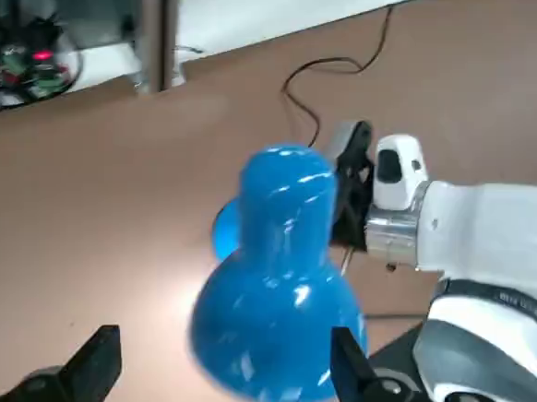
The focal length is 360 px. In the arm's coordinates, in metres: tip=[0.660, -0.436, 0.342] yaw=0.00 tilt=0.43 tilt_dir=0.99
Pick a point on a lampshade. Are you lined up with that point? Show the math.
Lampshade: pixel (273, 301)
Going straight down, the gripper lands at: (216, 325)
Gap right in the image ≈ 0.028 m
Gap up in the image ≈ 0.012 m
Image right, in the arm's axes = (cos(yaw), sin(yaw)) = (cos(0.00), sin(0.00)) = (1.000, 0.000)
Image up, in the arm's axes = (-sin(yaw), cos(yaw)) = (0.000, 1.000)
Move = gap right * image right + gap up * image up = 0.028 * (1.000, 0.000) + 0.012 * (0.000, 1.000) = (0.028, 0.012) m
New position = tip + move = (0.660, -0.436) + (0.028, 0.012) = (0.688, -0.424) m
Length of the move = sqrt(0.028^2 + 0.012^2) = 0.030 m
Lined up (within 0.02 m)? 0.030 >= 0.02, so no
